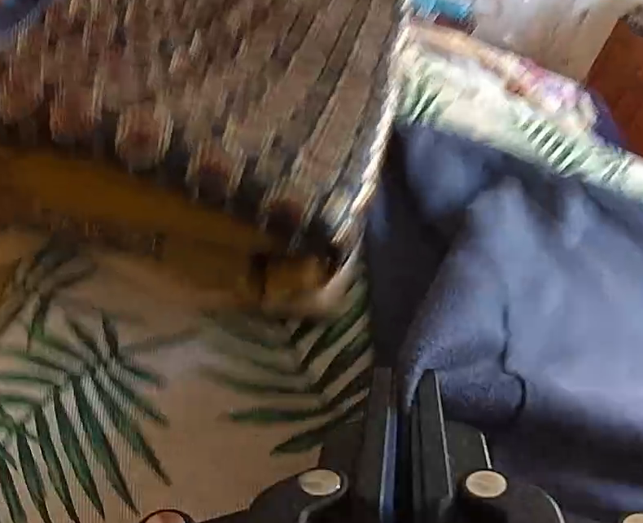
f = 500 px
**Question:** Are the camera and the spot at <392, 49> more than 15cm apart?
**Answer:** yes

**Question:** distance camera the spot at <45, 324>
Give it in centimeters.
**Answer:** Roughly 17.0cm.

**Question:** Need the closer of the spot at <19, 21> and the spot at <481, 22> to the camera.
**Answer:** Looks like the spot at <19, 21>.

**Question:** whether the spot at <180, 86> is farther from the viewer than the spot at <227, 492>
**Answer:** yes

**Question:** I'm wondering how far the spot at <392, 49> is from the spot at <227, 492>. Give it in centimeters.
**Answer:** roughly 22.3cm

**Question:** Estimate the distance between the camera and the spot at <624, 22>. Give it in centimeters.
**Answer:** I'd estimate 180.1cm.

